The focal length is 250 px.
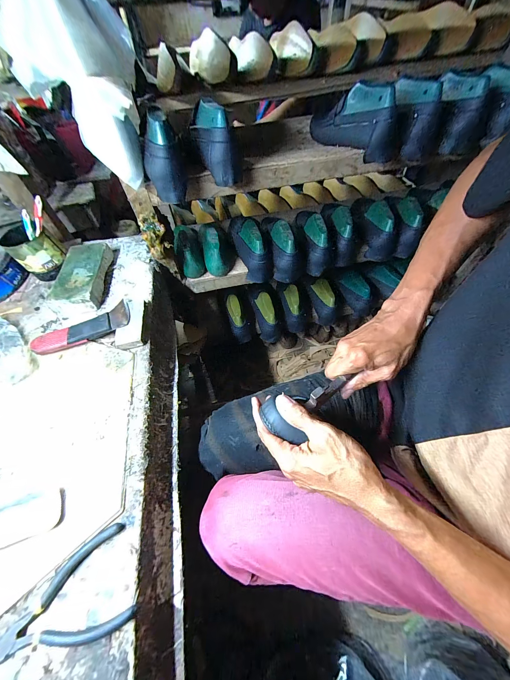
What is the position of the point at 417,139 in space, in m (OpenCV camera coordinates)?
(0.322, -0.397, 0.485)

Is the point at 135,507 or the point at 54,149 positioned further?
the point at 54,149

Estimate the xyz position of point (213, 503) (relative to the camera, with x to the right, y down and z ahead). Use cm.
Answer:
(-6.2, 24.4, 36.5)

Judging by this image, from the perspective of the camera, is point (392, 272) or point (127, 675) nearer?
point (127, 675)

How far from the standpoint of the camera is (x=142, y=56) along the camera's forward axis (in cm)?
141.3

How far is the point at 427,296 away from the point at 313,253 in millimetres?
382

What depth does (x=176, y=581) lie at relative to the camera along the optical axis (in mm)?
318

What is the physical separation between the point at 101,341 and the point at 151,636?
0.42m

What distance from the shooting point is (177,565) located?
1.067ft

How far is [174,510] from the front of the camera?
14.15 inches

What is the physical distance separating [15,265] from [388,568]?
87.3cm

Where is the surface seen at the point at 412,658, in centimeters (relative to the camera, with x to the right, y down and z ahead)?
(35.9, 72.8, 55.9)

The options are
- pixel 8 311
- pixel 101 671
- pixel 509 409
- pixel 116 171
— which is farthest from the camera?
pixel 8 311

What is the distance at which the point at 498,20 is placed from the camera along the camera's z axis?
2.175ft

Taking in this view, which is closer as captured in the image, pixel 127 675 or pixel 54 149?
pixel 127 675

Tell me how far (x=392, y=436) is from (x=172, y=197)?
580 millimetres

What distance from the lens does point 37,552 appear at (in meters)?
0.30

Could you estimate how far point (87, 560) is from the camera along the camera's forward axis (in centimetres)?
29.6

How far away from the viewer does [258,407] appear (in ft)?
1.08

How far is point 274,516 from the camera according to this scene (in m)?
0.34

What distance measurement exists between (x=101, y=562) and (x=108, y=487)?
0.08 meters

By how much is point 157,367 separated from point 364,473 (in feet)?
1.25

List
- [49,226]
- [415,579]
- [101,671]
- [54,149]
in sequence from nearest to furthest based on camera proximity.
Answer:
[101,671]
[415,579]
[49,226]
[54,149]
